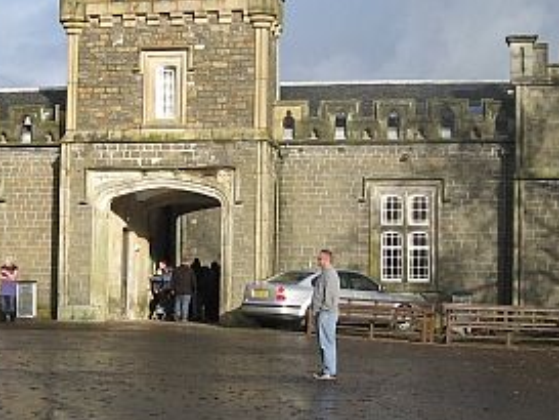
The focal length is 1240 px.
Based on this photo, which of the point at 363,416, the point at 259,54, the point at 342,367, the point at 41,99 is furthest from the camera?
the point at 41,99

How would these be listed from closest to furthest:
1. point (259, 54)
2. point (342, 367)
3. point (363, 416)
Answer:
point (363, 416), point (342, 367), point (259, 54)

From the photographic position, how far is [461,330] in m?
25.7

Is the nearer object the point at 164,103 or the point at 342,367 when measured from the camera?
the point at 342,367

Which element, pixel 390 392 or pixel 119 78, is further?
pixel 119 78

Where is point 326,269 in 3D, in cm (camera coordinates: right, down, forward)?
(66, 85, 1784)

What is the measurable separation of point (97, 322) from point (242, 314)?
3.69 meters

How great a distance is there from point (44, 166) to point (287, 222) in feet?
21.5

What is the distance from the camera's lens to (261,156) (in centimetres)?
2988

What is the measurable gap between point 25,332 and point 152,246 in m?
9.40

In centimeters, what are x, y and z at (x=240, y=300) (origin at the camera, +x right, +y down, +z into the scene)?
(-94, 216, 2980)

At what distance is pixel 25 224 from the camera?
105 feet

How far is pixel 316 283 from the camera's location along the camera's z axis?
18.2m

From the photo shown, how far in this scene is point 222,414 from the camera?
13.6m

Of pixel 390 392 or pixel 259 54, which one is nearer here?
pixel 390 392

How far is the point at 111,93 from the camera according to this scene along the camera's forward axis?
101ft

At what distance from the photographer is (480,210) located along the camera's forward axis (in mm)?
30555

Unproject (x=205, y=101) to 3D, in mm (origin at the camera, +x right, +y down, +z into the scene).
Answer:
(-1814, -2669, 30448)

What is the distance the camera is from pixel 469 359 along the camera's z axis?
71.2 ft

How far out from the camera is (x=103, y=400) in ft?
47.8

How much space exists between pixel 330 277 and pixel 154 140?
44.1 ft

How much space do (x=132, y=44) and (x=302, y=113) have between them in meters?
4.64

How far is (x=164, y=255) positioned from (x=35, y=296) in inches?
210
